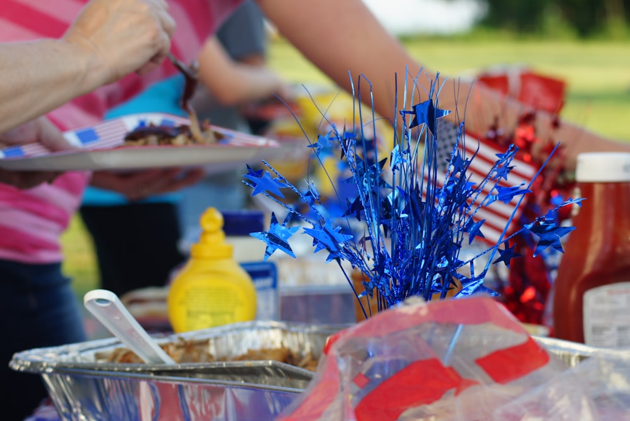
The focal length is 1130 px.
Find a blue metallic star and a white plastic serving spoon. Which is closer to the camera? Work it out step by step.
Blue metallic star: at (328, 239), depth ≈ 113.8 cm
White plastic serving spoon: at (125, 326), depth ≈ 127.8 cm
Comparison: 113.8 < 127.8
Closer to the camera: blue metallic star
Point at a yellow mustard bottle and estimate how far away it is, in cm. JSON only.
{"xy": [211, 283], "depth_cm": 158.0}
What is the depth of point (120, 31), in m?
1.521
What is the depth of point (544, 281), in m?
1.692
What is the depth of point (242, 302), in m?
1.593
